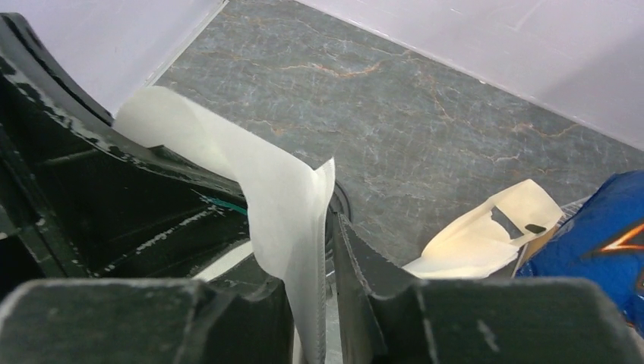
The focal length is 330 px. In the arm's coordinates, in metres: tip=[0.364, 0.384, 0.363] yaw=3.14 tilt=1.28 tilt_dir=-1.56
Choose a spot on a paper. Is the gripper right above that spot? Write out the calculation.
Paper: pixel (472, 248)
Going straight down, the gripper lands at: (332, 287)
Gap right in the image ≈ 0.177 m
Gap up in the image ≈ 0.036 m
Image right, in the arm's axes = (cos(yaw), sin(yaw)) = (cos(3.14), sin(3.14)) = (-1.000, 0.002)
Image up, in the arm's axes = (-sin(yaw), cos(yaw)) = (-0.002, -1.000)
Move = gap right · image right + gap up · image up = 0.177 · (-1.000, 0.002) + 0.036 · (-0.002, -1.000) = (-0.177, -0.036) m
Goal = tip + move = (0.364, 0.384) + (-0.177, -0.036) = (0.187, 0.348) m
Length of the move = √((-0.177)² + (-0.036)²) = 0.181 m
Lined up (within 0.02 m)? 0.181 ≥ 0.02, so no
